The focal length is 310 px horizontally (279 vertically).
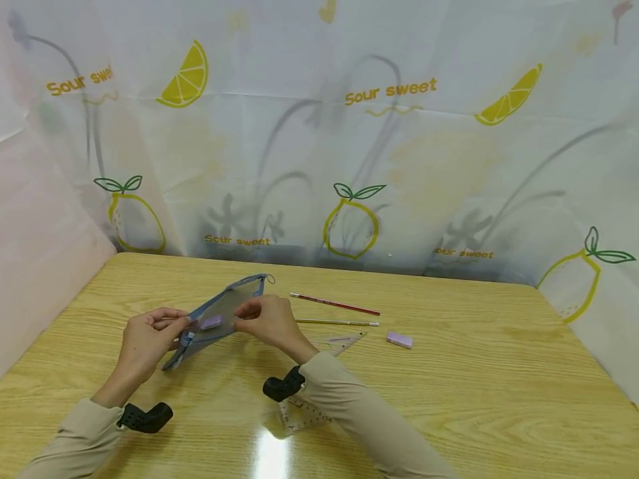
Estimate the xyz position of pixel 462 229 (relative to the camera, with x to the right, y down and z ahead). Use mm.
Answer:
(341, -27, 775)

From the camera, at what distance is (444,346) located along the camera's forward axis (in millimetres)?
583

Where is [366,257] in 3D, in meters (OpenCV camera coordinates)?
(0.123, 0.052, 0.833)

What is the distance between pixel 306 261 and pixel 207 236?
26.6cm

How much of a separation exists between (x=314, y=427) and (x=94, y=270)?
1.796ft

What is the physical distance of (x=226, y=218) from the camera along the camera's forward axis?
29.31 inches

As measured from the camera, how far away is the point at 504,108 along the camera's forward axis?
0.588 m

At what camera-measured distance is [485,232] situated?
2.571 feet

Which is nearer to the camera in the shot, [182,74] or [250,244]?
[182,74]

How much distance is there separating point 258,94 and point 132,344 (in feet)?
1.637

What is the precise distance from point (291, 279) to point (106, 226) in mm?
481

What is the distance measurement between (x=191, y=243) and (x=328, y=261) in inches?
13.97

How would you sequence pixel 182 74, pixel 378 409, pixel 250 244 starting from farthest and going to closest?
pixel 250 244 → pixel 182 74 → pixel 378 409

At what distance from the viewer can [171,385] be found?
46.8 centimetres

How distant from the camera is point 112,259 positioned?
69.4 centimetres

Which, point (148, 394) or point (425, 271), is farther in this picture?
point (425, 271)

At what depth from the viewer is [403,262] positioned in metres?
0.837

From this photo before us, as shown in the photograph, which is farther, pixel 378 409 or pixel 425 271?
pixel 425 271

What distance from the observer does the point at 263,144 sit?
0.635 m

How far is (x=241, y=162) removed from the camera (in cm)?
65.7

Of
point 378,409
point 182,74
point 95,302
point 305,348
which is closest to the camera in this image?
point 378,409

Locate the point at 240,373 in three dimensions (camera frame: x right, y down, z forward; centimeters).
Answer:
(-12.8, 24.1, 50.0)

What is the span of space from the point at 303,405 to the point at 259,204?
46.2cm
